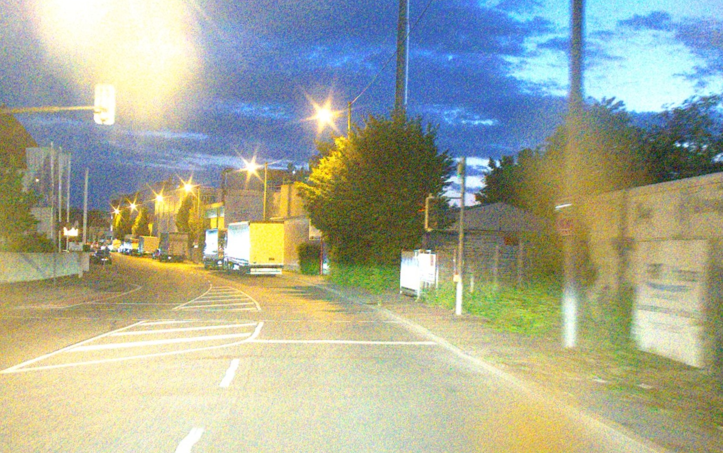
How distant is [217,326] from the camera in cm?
2127

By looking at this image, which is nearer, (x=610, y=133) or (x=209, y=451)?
(x=209, y=451)

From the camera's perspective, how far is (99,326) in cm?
2097

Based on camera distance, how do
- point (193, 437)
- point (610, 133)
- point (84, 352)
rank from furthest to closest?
point (610, 133), point (84, 352), point (193, 437)

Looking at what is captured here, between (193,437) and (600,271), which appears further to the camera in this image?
(600,271)

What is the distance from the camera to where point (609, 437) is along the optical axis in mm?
8112

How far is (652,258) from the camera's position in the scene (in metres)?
14.4

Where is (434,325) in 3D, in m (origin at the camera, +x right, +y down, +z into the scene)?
(1.75, 2.27, 20.72)

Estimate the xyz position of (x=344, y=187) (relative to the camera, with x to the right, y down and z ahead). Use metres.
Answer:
(-0.86, -1.81, 42.00)

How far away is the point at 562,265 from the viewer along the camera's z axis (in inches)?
691

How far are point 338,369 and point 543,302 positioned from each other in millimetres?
6419

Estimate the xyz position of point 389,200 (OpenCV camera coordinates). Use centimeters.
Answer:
(120, -107, 3771)

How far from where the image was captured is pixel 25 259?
36.5 metres

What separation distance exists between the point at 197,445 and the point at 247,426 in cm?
99

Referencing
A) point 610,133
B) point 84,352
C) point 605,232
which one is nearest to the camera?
point 84,352

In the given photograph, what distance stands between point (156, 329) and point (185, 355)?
6.07 metres

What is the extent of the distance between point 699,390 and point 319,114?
134 ft

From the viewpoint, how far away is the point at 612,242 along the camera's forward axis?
1612 centimetres

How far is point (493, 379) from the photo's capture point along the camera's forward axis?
39.5 feet

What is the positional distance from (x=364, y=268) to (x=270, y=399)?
34.4 m

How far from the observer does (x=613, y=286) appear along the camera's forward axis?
15949mm

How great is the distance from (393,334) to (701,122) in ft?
78.8

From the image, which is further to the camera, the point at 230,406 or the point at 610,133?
the point at 610,133
